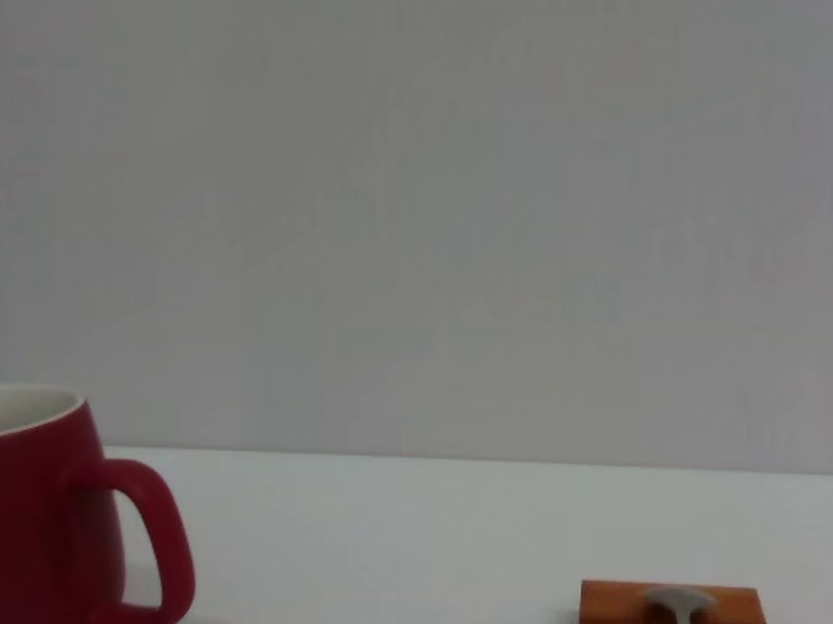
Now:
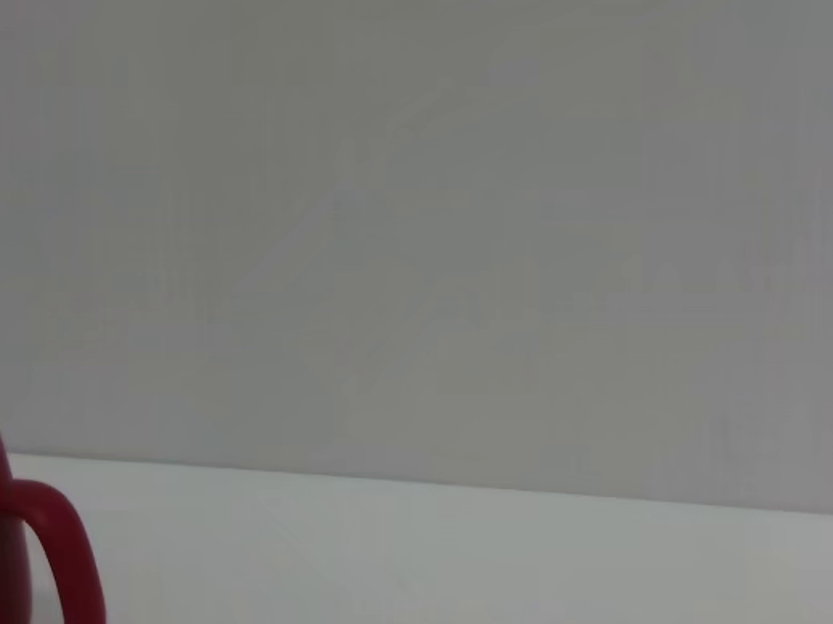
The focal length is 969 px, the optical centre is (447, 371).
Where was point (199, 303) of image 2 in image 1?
[249, 300]
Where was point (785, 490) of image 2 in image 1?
[802, 453]
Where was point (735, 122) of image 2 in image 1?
[743, 111]
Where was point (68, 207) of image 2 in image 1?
[125, 215]
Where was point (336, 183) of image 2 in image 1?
[372, 183]
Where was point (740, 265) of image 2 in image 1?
[752, 244]
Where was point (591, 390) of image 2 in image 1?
[616, 367]
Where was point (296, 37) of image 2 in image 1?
[331, 50]
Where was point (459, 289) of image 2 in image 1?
[490, 277]
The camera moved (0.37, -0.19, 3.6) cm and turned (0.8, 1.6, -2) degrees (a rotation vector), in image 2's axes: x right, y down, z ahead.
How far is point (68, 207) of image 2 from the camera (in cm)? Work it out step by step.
In image 1: (125, 215)
Lens distortion: small
With the camera's turn undone = (125, 215) rotated by (-0.8, -1.6, 2) degrees = (101, 216)
Disparity in x = 101 - 68 = 33 px
Pixels from centre = 101 - 447 = -346 px
Depth = (focal length × move right - pixels from centre × move ahead) / disparity = (969 × 0.37 - (-346) × 3.6) / 33 = (358.53 - (-1245.6)) / 33 = 1604.13 / 33 = 48.6 cm
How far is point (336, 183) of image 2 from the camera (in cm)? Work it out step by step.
In image 1: (372, 183)
Lens distortion: small
With the camera's turn undone = (372, 183) rotated by (-0.8, -1.6, 2) degrees = (351, 194)
Disparity in x = 351 - 336 = 15 px
Pixels from centre = 351 - 447 = -96 px
Depth = (focal length × move right - pixels from centre × move ahead) / disparity = (969 × 0.37 - (-96) × 3.6) / 15 = (358.53 - (-345.6)) / 15 = 704.13 / 15 = 46.9 cm
